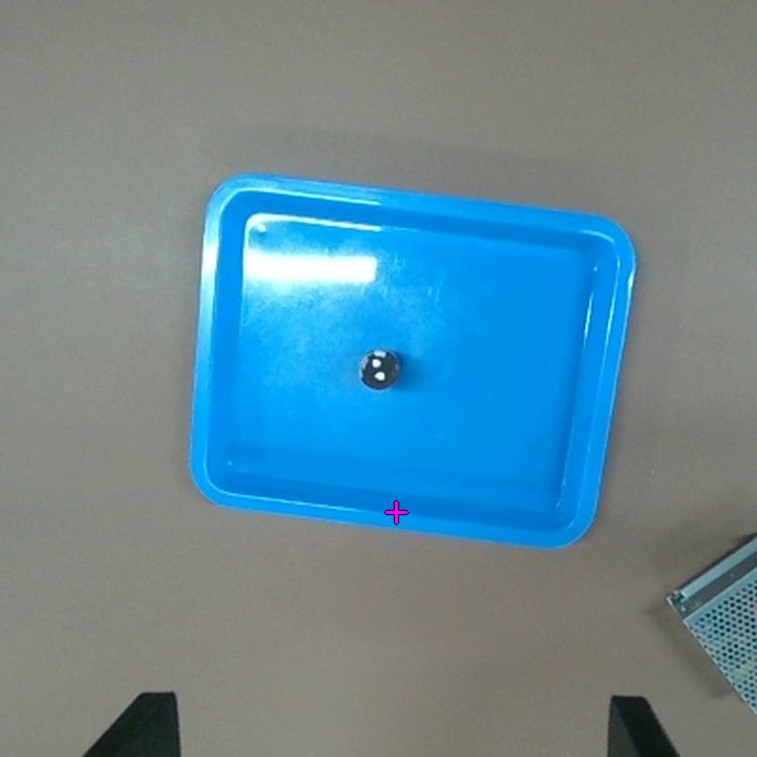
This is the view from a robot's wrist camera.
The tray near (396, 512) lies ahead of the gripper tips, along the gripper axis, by four hundred thirty-nine millimetres.
